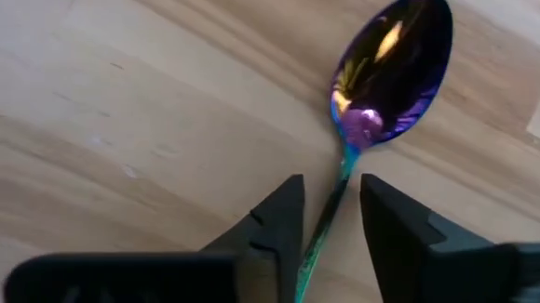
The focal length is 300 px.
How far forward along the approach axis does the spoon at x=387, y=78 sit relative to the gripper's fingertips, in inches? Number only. 0.2
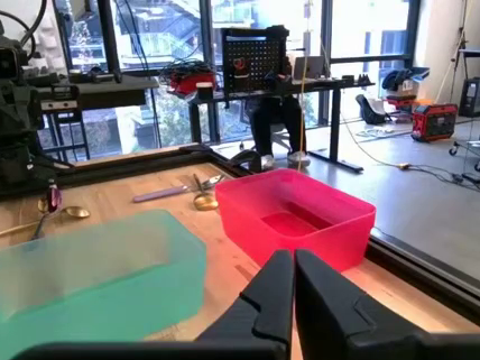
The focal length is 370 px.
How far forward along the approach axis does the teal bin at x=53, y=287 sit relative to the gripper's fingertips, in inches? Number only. 8.4
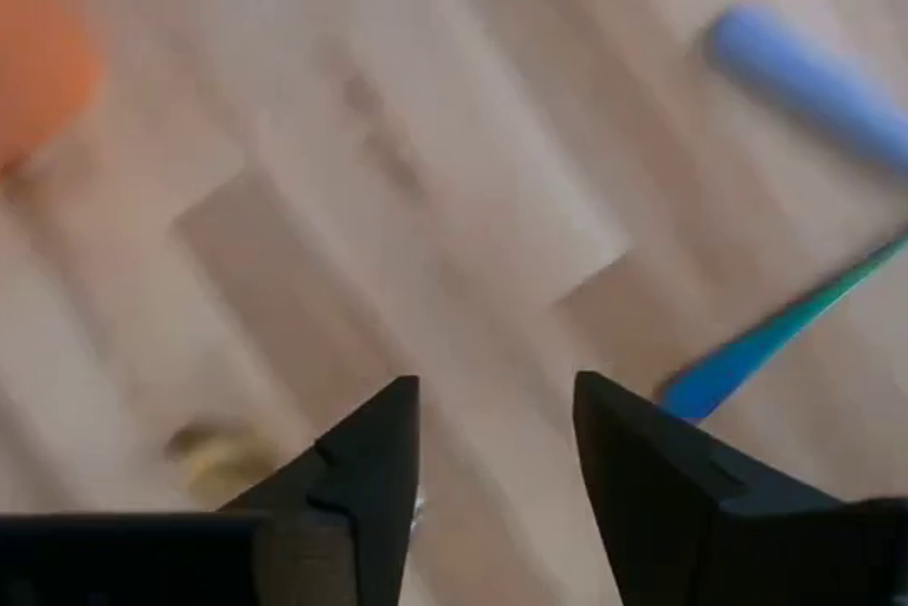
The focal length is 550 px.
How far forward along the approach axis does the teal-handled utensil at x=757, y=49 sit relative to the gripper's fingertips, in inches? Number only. 4.1
